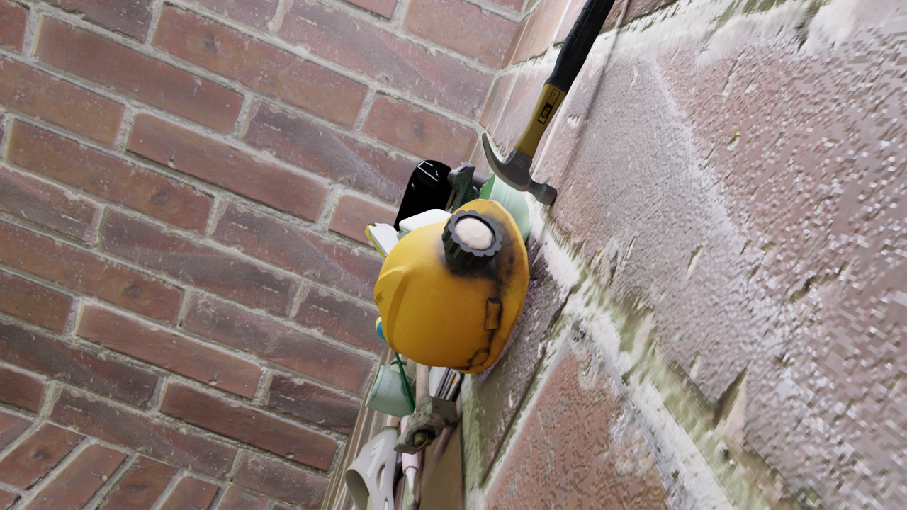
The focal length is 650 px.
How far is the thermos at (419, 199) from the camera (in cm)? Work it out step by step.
Edge pixels: (422, 161), (398, 230)
Physical size across the line of sight: about 14.4 cm
Size in the image = sqrt((422 - 398)^2 + (230 - 161)^2) = 73 px
Distance = focal length * physical size / size in the image = 650 * 14.4 / 73 = 128.2 cm
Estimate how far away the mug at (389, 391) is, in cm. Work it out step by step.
Edge pixels: (394, 359), (394, 416)
Physical size across the line of sight: about 11.0 cm
Size in the image = 416 - 359 = 57 px
Distance = focal length * physical size / size in the image = 650 * 11.0 / 57 = 125.4 cm
